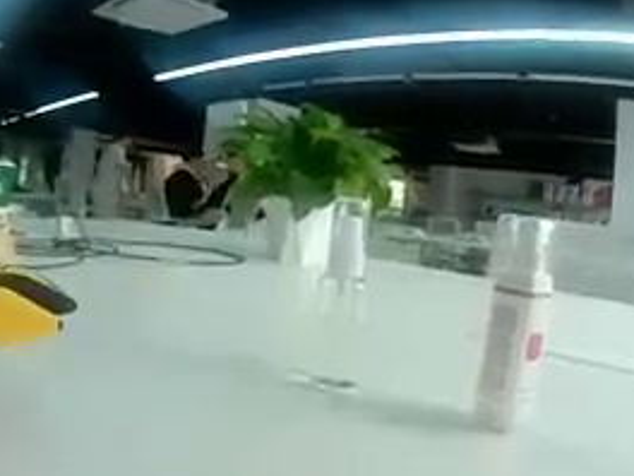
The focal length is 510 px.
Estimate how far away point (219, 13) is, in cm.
382.5
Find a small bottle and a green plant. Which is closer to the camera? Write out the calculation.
Small bottle: pixel (522, 294), depth ≈ 26.6 cm
Green plant: pixel (308, 157), depth ≈ 90.6 cm
Comparison: 26.6 < 90.6
Closer: small bottle
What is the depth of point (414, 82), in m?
4.931
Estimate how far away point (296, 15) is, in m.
3.880
